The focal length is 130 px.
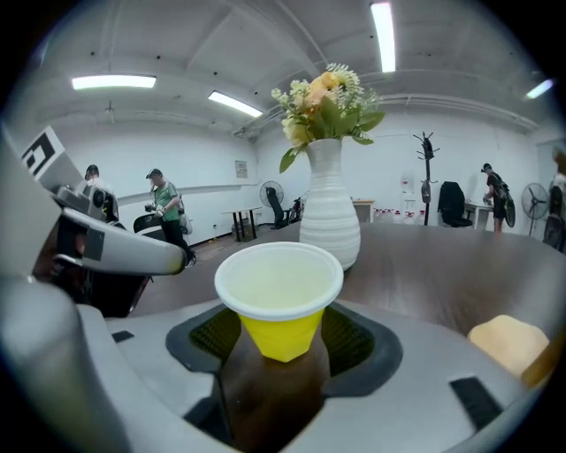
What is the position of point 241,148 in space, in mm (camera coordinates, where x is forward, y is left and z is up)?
(3553, 1241, 2520)

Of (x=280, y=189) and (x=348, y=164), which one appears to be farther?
(x=280, y=189)

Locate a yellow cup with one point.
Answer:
[279,297]

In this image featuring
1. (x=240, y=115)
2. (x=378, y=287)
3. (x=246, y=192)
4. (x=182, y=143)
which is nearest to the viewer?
(x=378, y=287)

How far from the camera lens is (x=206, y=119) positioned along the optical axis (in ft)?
7.755

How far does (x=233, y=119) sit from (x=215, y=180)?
1.682 m

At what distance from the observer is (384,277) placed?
0.165 metres

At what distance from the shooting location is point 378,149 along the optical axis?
2178 millimetres

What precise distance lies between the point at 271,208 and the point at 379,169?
10.122ft

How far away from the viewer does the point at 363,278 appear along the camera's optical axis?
17.5 cm

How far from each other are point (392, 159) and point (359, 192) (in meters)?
0.996

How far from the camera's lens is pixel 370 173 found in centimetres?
242.1

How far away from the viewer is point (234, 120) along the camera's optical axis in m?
2.786

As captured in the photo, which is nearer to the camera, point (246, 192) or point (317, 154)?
point (317, 154)

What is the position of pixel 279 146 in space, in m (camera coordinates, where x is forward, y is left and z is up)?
(3.492, 0.115, 2.477)

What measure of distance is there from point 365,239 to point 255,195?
4.229 metres

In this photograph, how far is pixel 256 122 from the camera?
9.497 ft

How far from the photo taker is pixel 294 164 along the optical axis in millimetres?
3395
